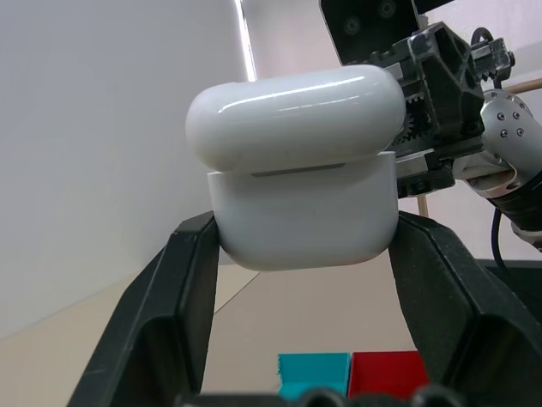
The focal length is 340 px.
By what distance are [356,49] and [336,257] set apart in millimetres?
120

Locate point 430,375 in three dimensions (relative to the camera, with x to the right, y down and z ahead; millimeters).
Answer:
(34, 37, 71)

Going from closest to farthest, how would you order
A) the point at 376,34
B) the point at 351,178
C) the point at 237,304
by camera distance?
the point at 351,178 → the point at 376,34 → the point at 237,304

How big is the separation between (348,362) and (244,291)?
1.108 feet

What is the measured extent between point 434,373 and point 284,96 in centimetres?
6.6

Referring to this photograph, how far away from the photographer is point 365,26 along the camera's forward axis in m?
0.158

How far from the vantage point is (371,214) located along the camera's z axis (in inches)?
3.36

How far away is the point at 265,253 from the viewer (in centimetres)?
9.1

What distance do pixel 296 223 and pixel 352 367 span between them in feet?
0.796

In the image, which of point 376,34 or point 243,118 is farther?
point 376,34

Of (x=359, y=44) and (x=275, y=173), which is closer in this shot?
(x=275, y=173)

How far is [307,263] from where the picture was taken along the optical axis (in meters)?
0.091

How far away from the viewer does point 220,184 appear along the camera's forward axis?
0.285 ft

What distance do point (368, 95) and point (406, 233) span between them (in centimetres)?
3.7

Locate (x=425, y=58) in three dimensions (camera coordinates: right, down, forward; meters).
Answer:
(0.050, -0.047, 0.108)

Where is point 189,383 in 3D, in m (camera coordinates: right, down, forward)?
(-0.017, 0.037, 0.069)

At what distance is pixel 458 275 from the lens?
0.063m

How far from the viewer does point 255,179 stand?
0.282 feet

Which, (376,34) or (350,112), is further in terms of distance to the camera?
(376,34)

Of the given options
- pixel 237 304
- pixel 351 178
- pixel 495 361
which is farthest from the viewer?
pixel 237 304

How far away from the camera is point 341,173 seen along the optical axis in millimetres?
84

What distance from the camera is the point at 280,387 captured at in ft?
1.050

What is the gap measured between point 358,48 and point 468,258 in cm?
13.0
